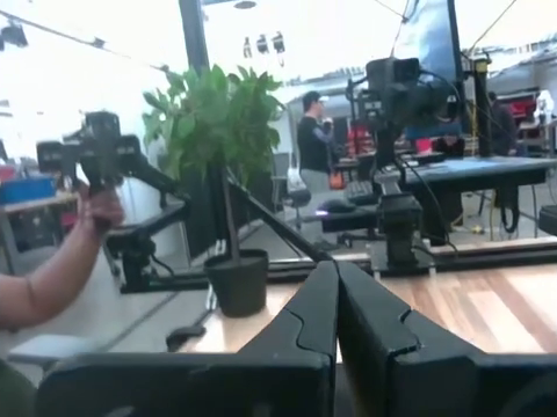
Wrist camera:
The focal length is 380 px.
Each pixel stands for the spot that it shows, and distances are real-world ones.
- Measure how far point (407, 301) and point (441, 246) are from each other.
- Estimated: 29.8 cm.
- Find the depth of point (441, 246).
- The depth is 86.5 cm.
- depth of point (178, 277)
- The camera is 92.3 cm from point (178, 277).
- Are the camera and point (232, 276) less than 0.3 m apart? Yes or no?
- no
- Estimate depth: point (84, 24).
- Roughly 412.1 cm.
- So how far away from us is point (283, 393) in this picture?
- Around 3.6 cm.
